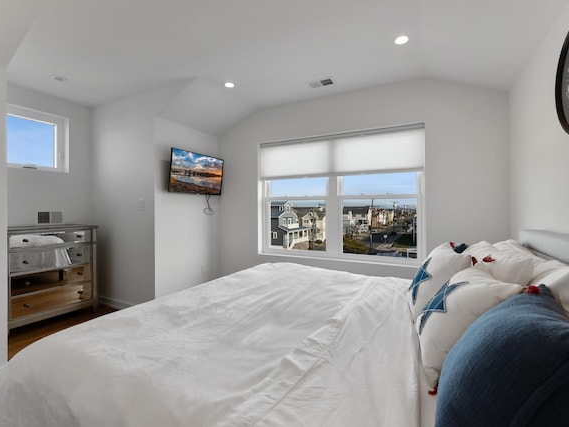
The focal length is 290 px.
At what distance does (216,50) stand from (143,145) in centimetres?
150

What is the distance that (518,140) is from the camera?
2371 mm

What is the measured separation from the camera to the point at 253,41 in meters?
2.30

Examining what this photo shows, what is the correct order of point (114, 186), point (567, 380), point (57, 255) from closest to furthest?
point (567, 380) → point (57, 255) → point (114, 186)

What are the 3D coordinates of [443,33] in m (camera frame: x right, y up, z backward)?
(1.15, 1.30, -2.08)

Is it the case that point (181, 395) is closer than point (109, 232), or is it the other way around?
point (181, 395)

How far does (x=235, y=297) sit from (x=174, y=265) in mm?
2037

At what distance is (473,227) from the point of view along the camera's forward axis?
276 cm

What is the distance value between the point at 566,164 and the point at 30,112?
4779 millimetres

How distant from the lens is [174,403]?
776 mm

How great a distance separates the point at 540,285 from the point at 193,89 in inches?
126

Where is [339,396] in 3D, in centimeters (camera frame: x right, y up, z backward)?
(16, -53, -83)

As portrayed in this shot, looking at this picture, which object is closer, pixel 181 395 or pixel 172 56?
pixel 181 395

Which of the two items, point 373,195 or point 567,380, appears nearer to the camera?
point 567,380

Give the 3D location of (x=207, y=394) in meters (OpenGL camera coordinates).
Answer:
(-0.22, -0.52, -0.81)

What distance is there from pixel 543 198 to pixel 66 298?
442cm

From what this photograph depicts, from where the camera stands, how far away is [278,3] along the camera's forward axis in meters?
1.87

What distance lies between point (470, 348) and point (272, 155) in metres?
3.36

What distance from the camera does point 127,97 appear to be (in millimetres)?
3410

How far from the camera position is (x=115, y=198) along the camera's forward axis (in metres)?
3.54

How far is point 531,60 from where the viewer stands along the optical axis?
6.73ft

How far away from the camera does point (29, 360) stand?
1.03 meters

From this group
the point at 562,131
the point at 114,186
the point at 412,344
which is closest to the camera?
the point at 412,344
